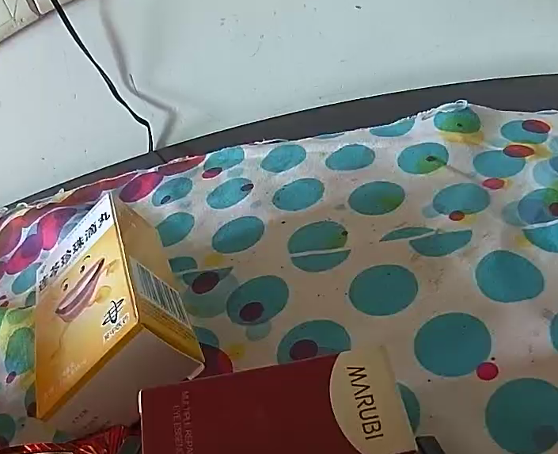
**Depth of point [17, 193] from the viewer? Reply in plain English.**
Measured from the camera, point [17, 193] is 35.5 centimeters away.

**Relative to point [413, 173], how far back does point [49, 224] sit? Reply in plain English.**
The depth of point [49, 224] exceeds that of point [413, 173] by 5.4 centimeters.

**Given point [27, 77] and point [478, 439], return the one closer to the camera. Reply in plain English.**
Between point [478, 439] and point [27, 77], the nearer to the camera turns out to be point [478, 439].

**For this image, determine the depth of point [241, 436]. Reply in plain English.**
Relative to the camera, point [241, 436] sits at a depth of 9.7 centimeters.

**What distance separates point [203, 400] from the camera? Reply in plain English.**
The distance from the camera to point [203, 400] is 10.3 centimeters.

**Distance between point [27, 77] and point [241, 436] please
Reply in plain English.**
The vector from point [27, 77] to point [241, 436] has a length of 29.8 centimeters.

